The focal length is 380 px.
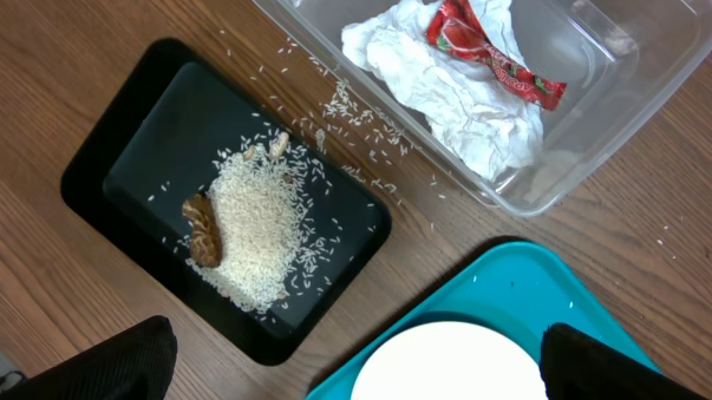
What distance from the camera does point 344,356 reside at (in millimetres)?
374

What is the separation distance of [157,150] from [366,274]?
0.239m

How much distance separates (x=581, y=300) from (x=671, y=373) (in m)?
0.109

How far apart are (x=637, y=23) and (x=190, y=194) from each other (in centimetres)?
41.4

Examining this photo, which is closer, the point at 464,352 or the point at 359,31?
the point at 359,31

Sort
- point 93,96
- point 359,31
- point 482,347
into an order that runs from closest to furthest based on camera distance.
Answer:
point 359,31
point 482,347
point 93,96

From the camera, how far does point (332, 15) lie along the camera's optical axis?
36.1 centimetres

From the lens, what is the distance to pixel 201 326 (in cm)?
38.7

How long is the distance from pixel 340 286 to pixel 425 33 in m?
0.237

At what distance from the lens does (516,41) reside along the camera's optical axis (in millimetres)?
345

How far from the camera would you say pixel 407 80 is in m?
0.306

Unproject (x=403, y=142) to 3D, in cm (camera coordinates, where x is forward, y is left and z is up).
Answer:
(35.9, -4.4, 5.4)

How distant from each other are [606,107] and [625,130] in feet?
0.311

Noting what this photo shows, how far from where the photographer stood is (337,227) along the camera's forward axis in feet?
1.205

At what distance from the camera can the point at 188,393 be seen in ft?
1.287

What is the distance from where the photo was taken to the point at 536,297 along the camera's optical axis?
1.154 feet

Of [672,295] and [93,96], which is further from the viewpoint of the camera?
[93,96]

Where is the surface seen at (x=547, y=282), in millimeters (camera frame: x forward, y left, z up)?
(350, -177, -77)

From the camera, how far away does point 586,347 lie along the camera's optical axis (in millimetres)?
78

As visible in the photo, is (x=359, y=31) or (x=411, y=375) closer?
(x=359, y=31)

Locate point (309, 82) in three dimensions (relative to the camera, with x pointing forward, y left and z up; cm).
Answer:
(36.5, 4.4, 11.2)

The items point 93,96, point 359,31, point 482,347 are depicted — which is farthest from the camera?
point 93,96

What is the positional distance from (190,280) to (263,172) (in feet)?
0.426
